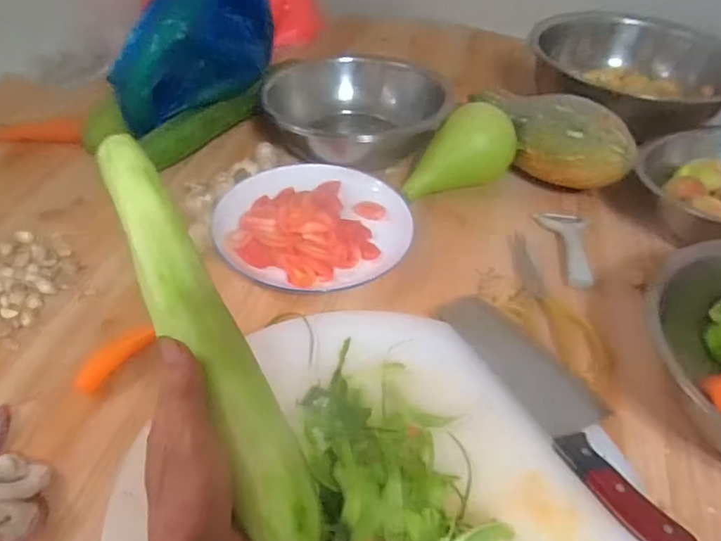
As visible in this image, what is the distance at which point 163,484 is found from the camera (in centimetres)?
28.4

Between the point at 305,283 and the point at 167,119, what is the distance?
363 millimetres

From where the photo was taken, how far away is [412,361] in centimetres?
52.3

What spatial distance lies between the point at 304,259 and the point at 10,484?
359mm

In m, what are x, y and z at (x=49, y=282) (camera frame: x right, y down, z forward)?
(-0.368, 0.014, 0.607)

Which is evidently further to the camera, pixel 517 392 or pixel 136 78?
pixel 136 78

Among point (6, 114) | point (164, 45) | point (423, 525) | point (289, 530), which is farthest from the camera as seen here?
point (6, 114)

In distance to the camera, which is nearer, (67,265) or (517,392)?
(517,392)

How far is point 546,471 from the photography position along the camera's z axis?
0.440 meters

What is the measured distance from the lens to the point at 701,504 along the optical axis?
0.472 meters

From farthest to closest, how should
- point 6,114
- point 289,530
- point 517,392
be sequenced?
1. point 6,114
2. point 517,392
3. point 289,530

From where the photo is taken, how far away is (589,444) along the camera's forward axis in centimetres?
45.0

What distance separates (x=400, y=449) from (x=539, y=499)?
112 millimetres

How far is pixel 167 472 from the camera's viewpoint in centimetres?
28.4

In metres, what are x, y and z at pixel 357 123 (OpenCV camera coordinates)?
(-0.007, -0.231, 0.872)

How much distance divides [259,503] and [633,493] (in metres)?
0.293

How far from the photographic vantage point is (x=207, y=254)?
0.628 metres

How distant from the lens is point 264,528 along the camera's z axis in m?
0.296

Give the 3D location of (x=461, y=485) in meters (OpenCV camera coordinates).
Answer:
(0.080, 0.173, 0.433)

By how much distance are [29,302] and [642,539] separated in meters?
0.632

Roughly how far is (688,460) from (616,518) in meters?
0.137

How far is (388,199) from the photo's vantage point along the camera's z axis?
0.721 m

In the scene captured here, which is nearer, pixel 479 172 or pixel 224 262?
pixel 224 262
